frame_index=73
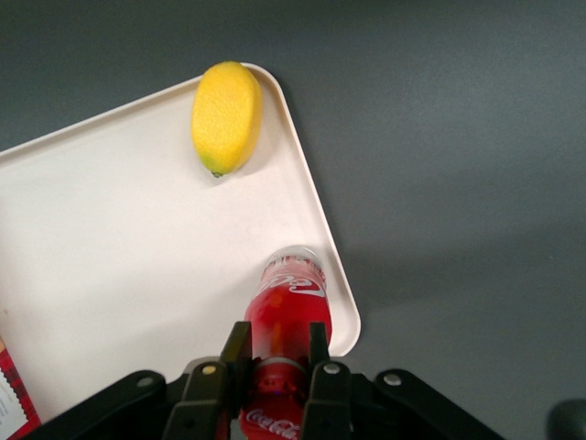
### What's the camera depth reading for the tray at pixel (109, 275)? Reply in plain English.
About 30.9 cm.

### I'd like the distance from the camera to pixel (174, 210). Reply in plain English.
Pixel (174, 210) sits about 30.3 cm away.

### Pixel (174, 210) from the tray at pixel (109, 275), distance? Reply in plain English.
roughly 8.3 cm

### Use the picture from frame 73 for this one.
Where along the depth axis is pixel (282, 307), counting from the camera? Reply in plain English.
Roughly 17.9 cm.

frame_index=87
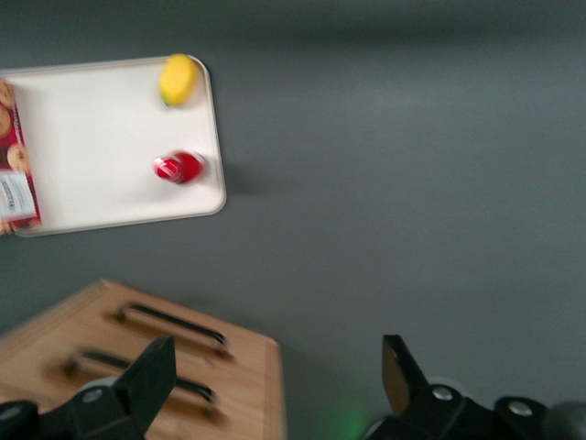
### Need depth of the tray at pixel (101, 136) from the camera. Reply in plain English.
It's 59.7 cm away.

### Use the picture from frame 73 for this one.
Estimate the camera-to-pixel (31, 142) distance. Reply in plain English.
Roughly 29.4 cm from the viewpoint.

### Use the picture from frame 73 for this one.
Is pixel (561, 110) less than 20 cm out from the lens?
no

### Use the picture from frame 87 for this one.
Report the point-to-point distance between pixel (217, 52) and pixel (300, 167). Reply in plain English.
They're about 23.9 cm apart.

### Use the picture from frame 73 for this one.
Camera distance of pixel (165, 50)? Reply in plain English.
Around 28.9 cm.

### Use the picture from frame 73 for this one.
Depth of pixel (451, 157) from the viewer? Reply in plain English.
The camera is 29.7 cm from pixel (451, 157).

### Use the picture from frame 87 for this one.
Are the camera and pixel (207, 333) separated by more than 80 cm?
no

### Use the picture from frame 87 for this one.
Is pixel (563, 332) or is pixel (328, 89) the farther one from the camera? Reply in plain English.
Pixel (563, 332) is more distant.

